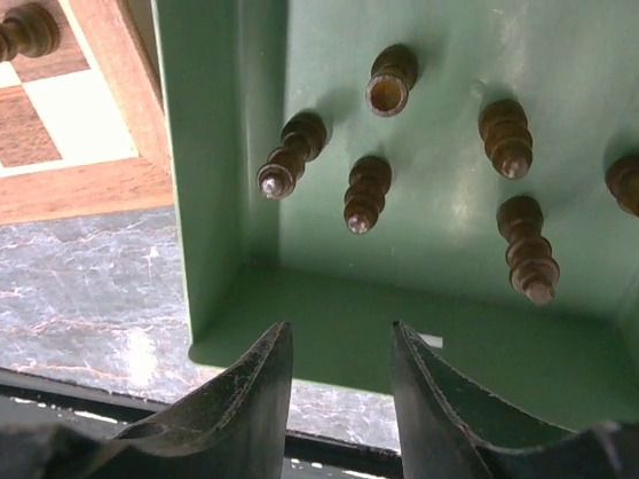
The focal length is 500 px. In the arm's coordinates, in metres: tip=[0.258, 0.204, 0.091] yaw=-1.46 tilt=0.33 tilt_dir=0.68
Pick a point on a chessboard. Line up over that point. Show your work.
Chessboard: pixel (7, 125)
Where the gripper would land: (374, 212)
Error right in the picture ≈ -0.141 m
Error up in the picture ≈ 0.041 m
Picture right, in the arm's axes = (cos(yaw), sin(yaw)) = (cos(-1.46), sin(-1.46)) = (0.111, -0.994)
Picture up, in the arm's axes = (-sin(yaw), cos(yaw)) = (0.994, 0.111)
Move = error right × picture right + error up × picture up = -0.141 × (0.111, -0.994) + 0.041 × (0.994, 0.111) = (0.025, 0.145) m
Goal = tip + move = (0.258, 0.204) + (0.025, 0.145) = (0.283, 0.349) m
Length of the move = √(0.025² + 0.145²) = 0.147 m
Lined up to begin with (within 0.02 m)? 0.147 ≥ 0.02, so no
